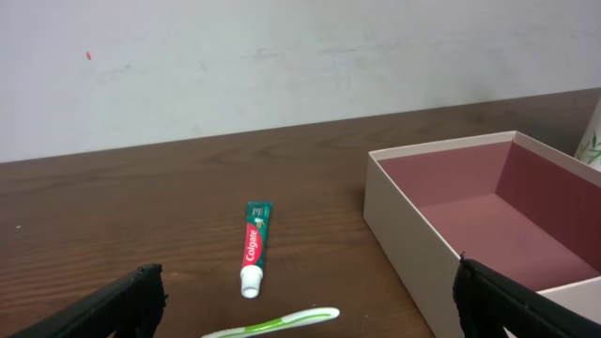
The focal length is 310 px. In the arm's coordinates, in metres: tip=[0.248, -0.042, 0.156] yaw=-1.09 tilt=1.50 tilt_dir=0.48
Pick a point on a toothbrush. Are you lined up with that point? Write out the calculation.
Toothbrush: at (317, 314)
Going straight down, the gripper lands: below the picture
Offset right in the picture ≈ 0.011 m
Offset up in the picture ≈ 0.096 m
Picture right, in the arm's axes = (cos(yaw), sin(yaw)) = (cos(-1.09), sin(-1.09)) = (0.462, -0.887)
Picture up, in the arm's axes = (-sin(yaw), cos(yaw)) = (0.887, 0.462)
Move = offset right × picture right + offset up × picture up = 0.011 × (0.462, -0.887) + 0.096 × (0.887, 0.462) = (0.090, 0.035) m
Goal = tip + move = (0.248, -0.042) + (0.090, 0.035) = (0.338, -0.007) m
Distance to move = √(0.090² + 0.035²) = 0.097 m
Lined up (within 0.02 m)? 0.097 ≥ 0.02, so no
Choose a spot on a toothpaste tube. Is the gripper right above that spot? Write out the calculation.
Toothpaste tube: at (257, 207)
Going straight down, the gripper lands: below the picture
Offset right in the picture ≈ -0.060 m
Offset up in the picture ≈ 0.242 m
Picture right, in the arm's axes = (cos(yaw), sin(yaw)) = (cos(-1.09), sin(-1.09)) = (0.462, -0.887)
Picture up, in the arm's axes = (-sin(yaw), cos(yaw)) = (0.887, 0.462)
Move = offset right × picture right + offset up × picture up = -0.060 × (0.462, -0.887) + 0.242 × (0.887, 0.462) = (0.187, 0.165) m
Goal = tip + move = (0.248, -0.042) + (0.187, 0.165) = (0.435, 0.123) m
Distance to move = √(0.187² + 0.165²) = 0.249 m
Lined up (within 0.02 m)? 0.249 ≥ 0.02, so no
